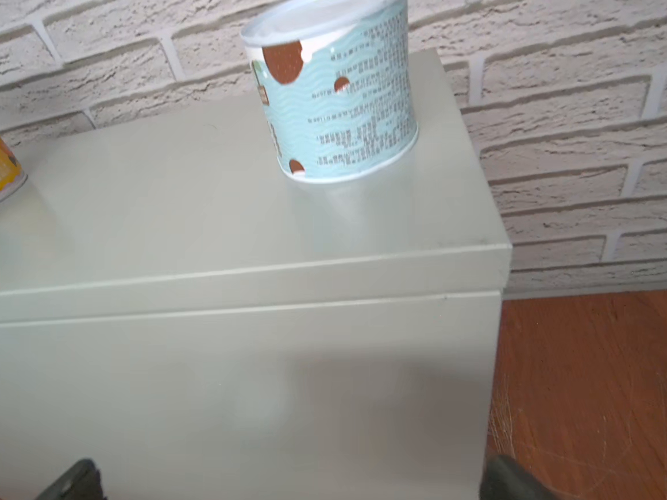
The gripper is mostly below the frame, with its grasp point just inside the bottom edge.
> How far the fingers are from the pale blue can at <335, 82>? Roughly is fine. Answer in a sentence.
The pale blue can at <335, 82> lies roughly 13 cm from the fingertips.
